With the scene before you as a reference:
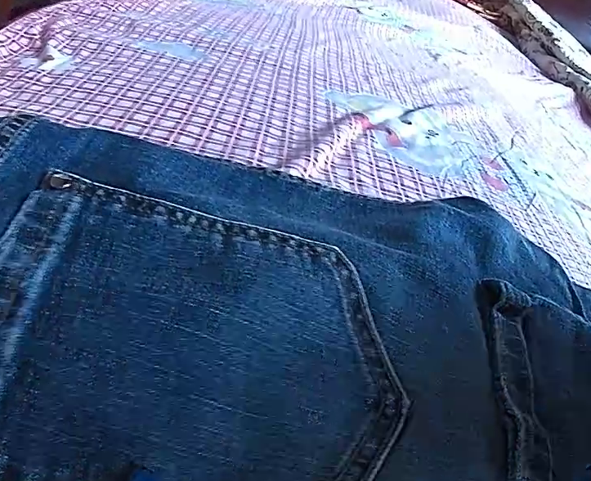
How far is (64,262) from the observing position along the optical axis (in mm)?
137

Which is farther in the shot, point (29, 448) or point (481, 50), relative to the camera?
point (481, 50)

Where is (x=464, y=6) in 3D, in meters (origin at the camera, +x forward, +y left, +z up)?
(1.326, -0.468, 0.718)

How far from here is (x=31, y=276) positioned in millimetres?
128

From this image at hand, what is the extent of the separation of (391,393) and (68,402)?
0.10 meters

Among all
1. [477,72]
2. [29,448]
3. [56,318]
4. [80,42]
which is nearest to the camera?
[29,448]

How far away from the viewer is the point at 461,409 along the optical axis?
159 millimetres

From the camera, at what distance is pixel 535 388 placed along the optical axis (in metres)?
0.18

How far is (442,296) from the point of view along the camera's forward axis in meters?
0.19

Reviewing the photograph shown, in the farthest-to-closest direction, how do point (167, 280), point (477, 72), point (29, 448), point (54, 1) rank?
point (54, 1) > point (477, 72) > point (167, 280) > point (29, 448)

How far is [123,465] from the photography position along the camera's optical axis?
0.11 metres

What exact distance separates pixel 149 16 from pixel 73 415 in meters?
0.45

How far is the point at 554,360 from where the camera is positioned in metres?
0.20

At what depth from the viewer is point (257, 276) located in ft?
0.53

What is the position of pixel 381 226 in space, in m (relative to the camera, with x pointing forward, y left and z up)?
(0.214, -0.036, 0.006)

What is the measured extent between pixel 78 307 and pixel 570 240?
1.182 ft

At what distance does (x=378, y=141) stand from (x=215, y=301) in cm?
24.7

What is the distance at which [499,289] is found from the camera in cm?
21.0

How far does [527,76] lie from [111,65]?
0.94 meters

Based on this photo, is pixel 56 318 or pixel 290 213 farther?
pixel 290 213

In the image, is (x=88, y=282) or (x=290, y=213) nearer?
(x=88, y=282)

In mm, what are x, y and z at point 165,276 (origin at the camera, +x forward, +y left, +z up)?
(148, 39, -10)

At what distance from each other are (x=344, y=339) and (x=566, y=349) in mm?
118
